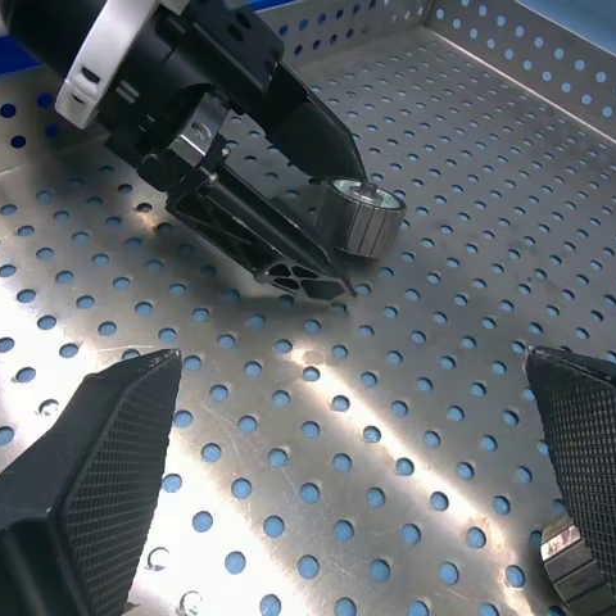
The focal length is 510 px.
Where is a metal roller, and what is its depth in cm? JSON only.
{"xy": [361, 217], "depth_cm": 20.9}
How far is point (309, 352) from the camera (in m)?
0.20
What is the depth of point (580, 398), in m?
0.08
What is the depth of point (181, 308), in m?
0.20
